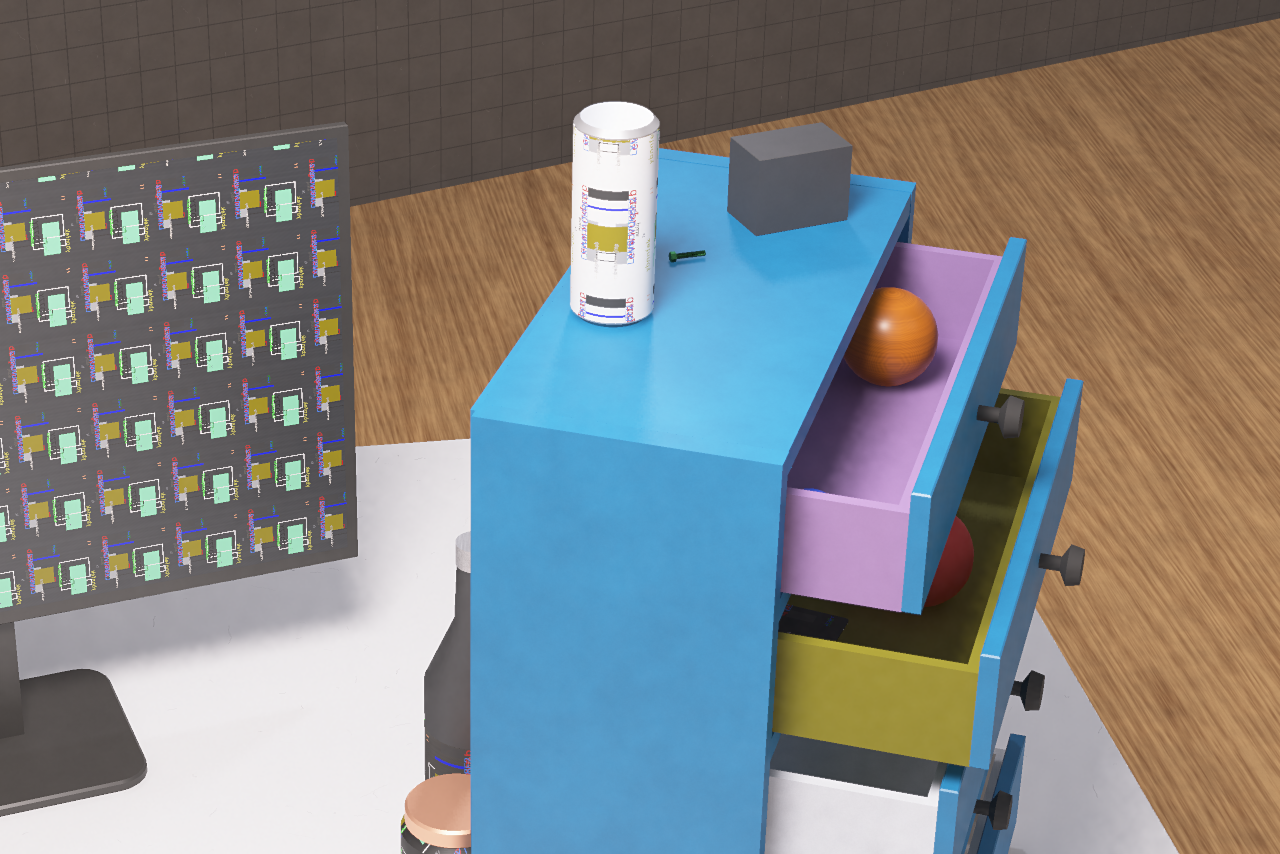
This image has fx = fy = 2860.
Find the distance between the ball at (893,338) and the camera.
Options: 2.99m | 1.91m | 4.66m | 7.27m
1.91m
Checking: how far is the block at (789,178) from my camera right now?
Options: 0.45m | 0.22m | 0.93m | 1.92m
1.92m
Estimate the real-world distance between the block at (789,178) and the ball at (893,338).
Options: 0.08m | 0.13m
0.13m
